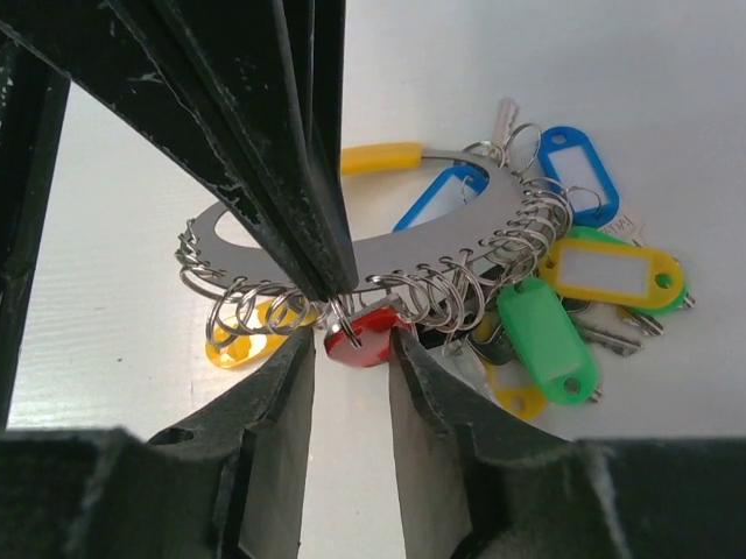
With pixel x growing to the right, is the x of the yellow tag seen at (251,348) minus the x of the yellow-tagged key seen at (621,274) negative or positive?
negative
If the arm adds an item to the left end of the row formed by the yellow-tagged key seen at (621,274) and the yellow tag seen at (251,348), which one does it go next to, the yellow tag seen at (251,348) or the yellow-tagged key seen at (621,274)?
the yellow tag
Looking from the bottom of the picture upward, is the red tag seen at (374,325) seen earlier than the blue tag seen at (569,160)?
yes
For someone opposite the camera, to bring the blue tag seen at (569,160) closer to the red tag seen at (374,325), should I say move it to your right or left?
right
